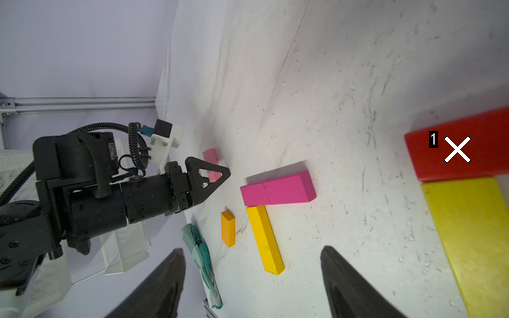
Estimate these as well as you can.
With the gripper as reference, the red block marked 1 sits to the right.
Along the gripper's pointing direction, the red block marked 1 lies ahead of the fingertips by 3 centimetres.
